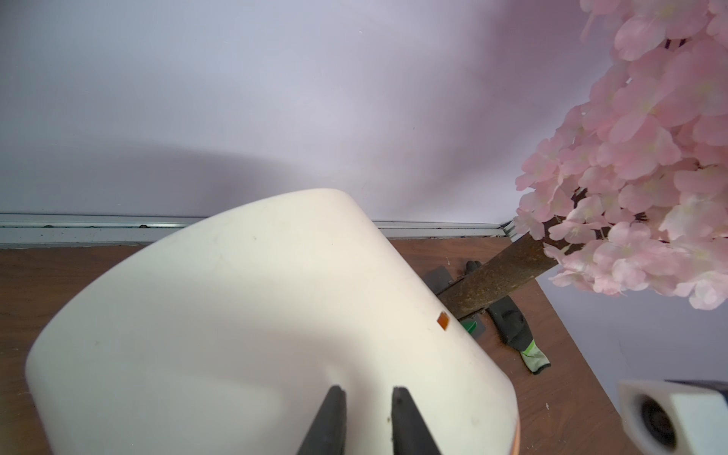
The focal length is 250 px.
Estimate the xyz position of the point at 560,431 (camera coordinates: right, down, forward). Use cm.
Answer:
(36.0, 31.4, 46.7)

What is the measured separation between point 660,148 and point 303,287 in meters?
0.239

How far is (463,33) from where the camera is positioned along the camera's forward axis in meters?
0.263

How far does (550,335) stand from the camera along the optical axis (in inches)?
23.54

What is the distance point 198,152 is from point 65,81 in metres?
0.099

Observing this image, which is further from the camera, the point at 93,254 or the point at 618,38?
the point at 93,254

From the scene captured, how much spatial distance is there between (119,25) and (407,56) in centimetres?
23.9

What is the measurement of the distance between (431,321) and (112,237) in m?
0.390

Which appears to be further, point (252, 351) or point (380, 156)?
point (380, 156)

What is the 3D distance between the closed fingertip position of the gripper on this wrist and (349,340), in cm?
2.0

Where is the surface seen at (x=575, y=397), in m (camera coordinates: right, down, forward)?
(0.441, 0.291, 0.531)

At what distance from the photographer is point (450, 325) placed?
15.1 centimetres

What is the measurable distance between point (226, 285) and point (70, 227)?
0.351 metres

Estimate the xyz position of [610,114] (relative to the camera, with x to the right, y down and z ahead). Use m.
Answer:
(0.184, -0.093, 0.190)

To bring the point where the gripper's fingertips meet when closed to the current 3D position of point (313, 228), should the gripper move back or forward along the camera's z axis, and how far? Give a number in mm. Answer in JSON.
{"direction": "forward", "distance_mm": 39}

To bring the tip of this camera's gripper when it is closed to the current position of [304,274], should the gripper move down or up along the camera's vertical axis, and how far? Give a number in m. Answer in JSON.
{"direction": "up", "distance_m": 0.039}

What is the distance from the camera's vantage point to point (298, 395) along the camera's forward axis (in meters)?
0.093

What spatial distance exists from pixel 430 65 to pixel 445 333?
10.75 inches

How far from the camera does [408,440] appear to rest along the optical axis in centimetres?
6.7

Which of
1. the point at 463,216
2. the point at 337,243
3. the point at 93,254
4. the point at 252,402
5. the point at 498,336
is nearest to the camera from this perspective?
the point at 252,402

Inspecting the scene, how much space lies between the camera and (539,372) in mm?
499

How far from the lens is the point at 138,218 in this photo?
328mm

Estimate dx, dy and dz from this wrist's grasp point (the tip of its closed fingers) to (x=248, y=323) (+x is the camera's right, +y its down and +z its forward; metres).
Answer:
(-0.046, -0.022, 0.005)

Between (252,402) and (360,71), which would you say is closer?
(252,402)

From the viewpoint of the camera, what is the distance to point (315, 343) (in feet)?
0.337

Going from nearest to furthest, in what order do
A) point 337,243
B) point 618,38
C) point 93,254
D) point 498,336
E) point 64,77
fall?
point 337,243 → point 618,38 → point 64,77 → point 93,254 → point 498,336

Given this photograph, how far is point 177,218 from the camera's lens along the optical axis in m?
0.349
